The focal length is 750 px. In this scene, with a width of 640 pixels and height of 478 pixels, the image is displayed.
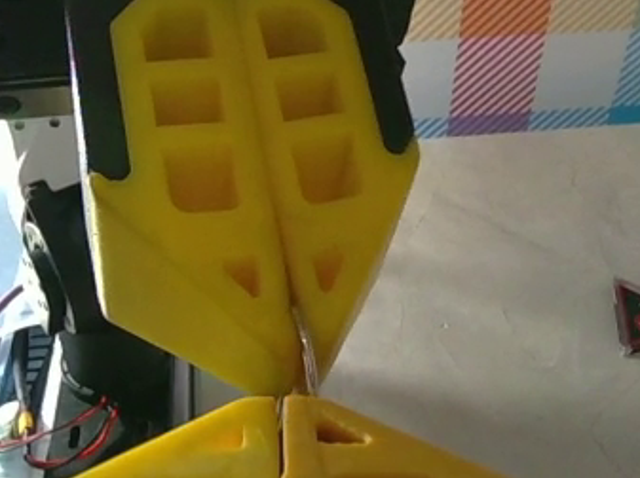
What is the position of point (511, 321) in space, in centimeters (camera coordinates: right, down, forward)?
(13.0, 5.5, 52.8)

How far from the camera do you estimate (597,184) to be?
0.656 meters

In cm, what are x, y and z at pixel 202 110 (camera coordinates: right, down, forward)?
(-1.8, -2.0, 11.2)

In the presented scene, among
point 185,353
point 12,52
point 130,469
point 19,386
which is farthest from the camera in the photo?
point 19,386

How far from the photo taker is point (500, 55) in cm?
73.4

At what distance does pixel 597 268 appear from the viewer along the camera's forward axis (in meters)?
0.572

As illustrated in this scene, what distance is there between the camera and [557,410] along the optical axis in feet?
1.548

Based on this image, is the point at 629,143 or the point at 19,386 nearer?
the point at 19,386

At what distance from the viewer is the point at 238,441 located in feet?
0.270

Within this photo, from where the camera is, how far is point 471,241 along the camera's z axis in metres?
0.593

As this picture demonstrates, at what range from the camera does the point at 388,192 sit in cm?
11.3

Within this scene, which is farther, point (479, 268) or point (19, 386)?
point (479, 268)

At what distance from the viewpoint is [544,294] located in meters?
0.549

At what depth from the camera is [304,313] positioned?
0.105 meters

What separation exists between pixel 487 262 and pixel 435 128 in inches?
9.47

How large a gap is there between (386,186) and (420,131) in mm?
680

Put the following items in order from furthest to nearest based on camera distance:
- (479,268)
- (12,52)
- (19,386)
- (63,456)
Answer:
(479,268)
(19,386)
(63,456)
(12,52)

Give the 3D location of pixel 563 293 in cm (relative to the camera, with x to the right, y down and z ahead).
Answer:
(17.2, 3.7, 55.1)

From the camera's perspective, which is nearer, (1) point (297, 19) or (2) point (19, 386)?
(1) point (297, 19)

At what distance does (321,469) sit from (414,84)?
2.280 feet

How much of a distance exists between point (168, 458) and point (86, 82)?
0.184ft

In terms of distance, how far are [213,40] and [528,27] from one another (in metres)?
0.668

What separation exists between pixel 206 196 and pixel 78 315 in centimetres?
29.4
